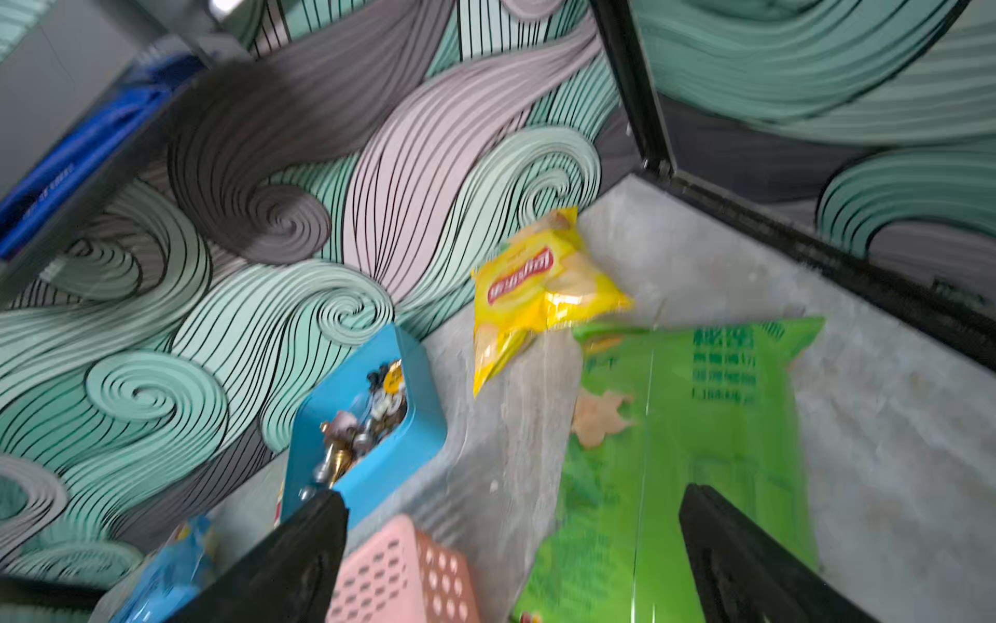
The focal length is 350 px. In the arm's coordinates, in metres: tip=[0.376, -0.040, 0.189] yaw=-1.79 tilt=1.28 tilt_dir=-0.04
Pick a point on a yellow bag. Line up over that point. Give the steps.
Yellow bag: pixel (544, 288)
Going straight down, the gripper lands at: (646, 582)
Offset right in the picture ≈ -0.036 m
Offset up in the picture ≈ 0.212 m
Picture right, in the arm's axes = (cos(yaw), sin(yaw)) = (cos(-1.79), sin(-1.79)) = (-0.217, -0.976)
Picture up, in the arm's axes = (-sin(yaw), cos(yaw)) = (0.976, -0.217)
Move = offset right × picture right + offset up × picture up = -0.036 × (-0.217, -0.976) + 0.212 × (0.976, -0.217) = (0.215, -0.011) m
Target = tip + move = (0.376, -0.040) + (0.215, -0.011) = (0.591, -0.051) m
Length of the move = √(0.215² + (-0.011)²) = 0.215 m
Lined up before moving (within 0.02 m)? 0.215 ≥ 0.02, so no
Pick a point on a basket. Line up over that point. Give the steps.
Basket: pixel (402, 580)
Going straight down, the gripper lands at: (646, 582)
Offset right in the picture ≈ -0.166 m
Offset up in the picture ≈ 0.011 m
Picture right, in the arm's axes = (cos(yaw), sin(yaw)) = (cos(-1.79), sin(-1.79)) = (-0.217, -0.976)
Picture up, in the arm's axes = (-sin(yaw), cos(yaw)) = (0.976, -0.217)
Move = offset right × picture right + offset up × picture up = -0.166 × (-0.217, -0.976) + 0.011 × (0.976, -0.217) = (0.047, 0.160) m
Target = tip + move = (0.376, -0.040) + (0.047, 0.160) = (0.423, 0.120) m
Length of the move = √(0.047² + 0.160²) = 0.167 m
Lined up before moving (within 0.02 m)? 0.167 ≥ 0.02, so no
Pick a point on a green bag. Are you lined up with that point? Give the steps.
Green bag: pixel (710, 409)
Going straight down, the gripper lands at: (646, 582)
Offset right in the picture ≈ 0.057 m
Offset up in the picture ≈ 0.072 m
Picture right, in the arm's axes = (cos(yaw), sin(yaw)) = (cos(-1.79), sin(-1.79)) = (-0.217, -0.976)
Picture up, in the arm's axes = (-sin(yaw), cos(yaw)) = (0.976, -0.217)
Move = offset right × picture right + offset up × picture up = 0.057 × (-0.217, -0.976) + 0.072 × (0.976, -0.217) = (0.058, -0.071) m
Target = tip + move = (0.376, -0.040) + (0.058, -0.071) = (0.434, -0.111) m
Length of the move = √(0.058² + (-0.071)²) = 0.092 m
Lined up (within 0.02 m)? 0.092 ≥ 0.02, so no
